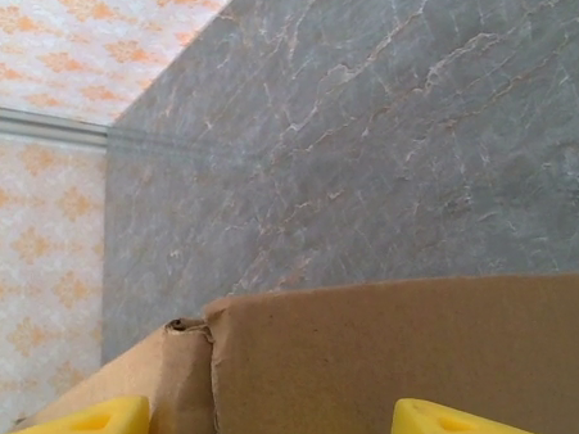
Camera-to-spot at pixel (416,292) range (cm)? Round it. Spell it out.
twelve centimetres
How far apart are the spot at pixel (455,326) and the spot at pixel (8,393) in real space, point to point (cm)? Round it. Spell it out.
seventy-nine centimetres
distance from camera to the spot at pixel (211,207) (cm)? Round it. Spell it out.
forty-six centimetres
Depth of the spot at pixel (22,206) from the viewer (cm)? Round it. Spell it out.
seventy-eight centimetres
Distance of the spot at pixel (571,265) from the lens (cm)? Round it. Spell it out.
nineteen centimetres
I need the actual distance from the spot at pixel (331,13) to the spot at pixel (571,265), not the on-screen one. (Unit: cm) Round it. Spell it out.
twenty-two centimetres
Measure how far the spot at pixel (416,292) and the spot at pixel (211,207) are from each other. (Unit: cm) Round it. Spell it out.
thirty-five centimetres
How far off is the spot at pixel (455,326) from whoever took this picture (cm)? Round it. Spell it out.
twelve centimetres
